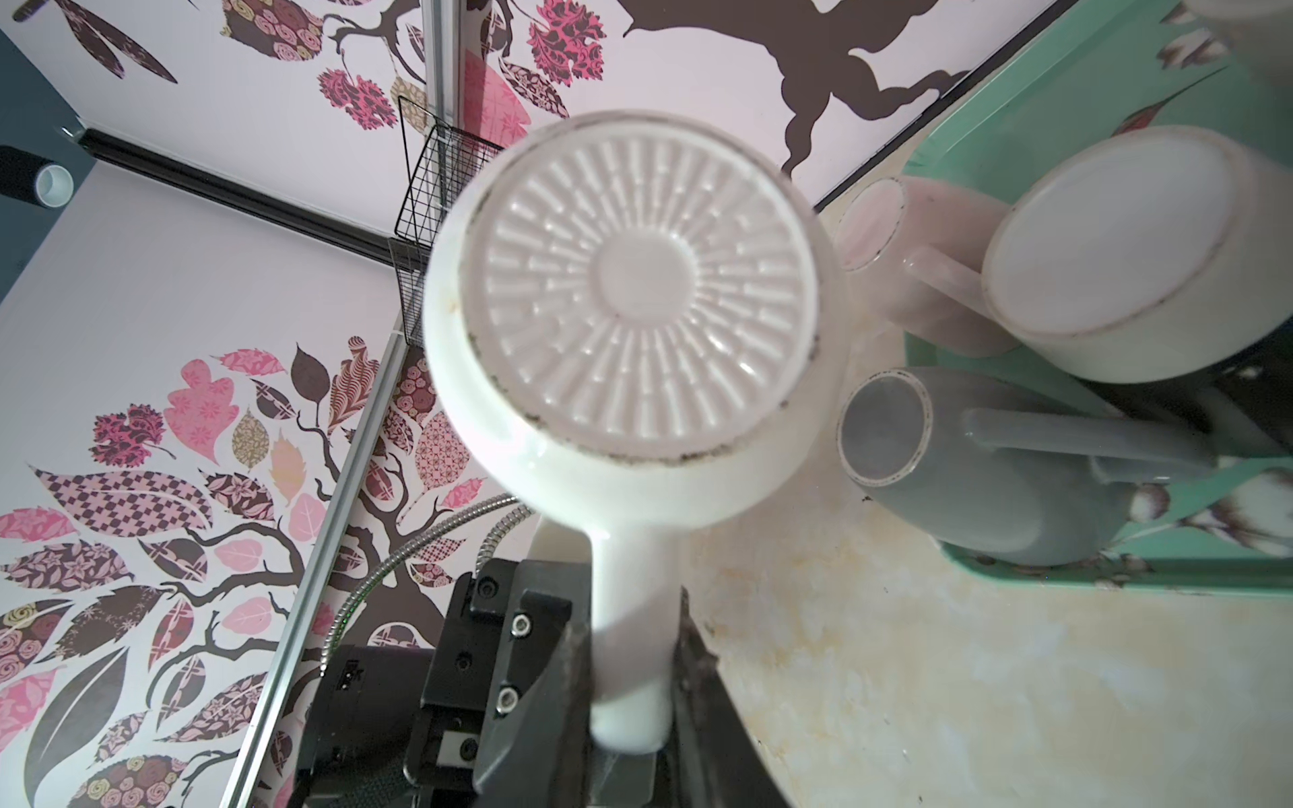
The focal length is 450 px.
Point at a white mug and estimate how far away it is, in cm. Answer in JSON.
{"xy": [635, 329], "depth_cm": 7.6}
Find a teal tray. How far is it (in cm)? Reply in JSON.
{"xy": [1120, 69], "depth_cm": 25.0}
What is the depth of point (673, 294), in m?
0.079
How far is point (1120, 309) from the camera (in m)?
0.136
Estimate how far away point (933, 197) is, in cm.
23.0
